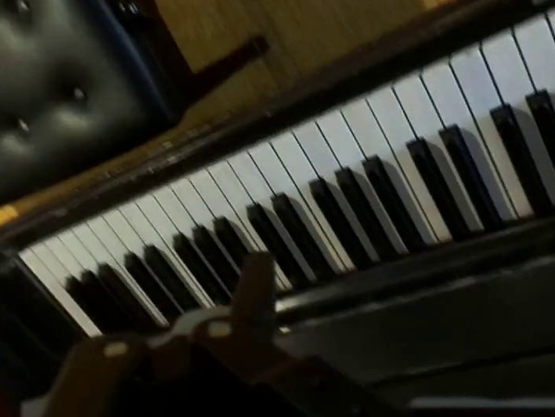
distance from camera to pixel (439, 161)? Reply in plain English.
Answer: It's roughly 455 millimetres from the lens.
the depth at pixel (80, 161)? Reply in plain English.
Answer: Depth: 969 millimetres.
Pixel (392, 49) and pixel (294, 9): which one is nearer to the camera? Reply in plain English.
Answer: Pixel (392, 49), by the look of it.
Which one is farther, camera-wise: pixel (412, 259) or pixel (49, 168)? Reply in plain English.
Answer: That would be pixel (49, 168).
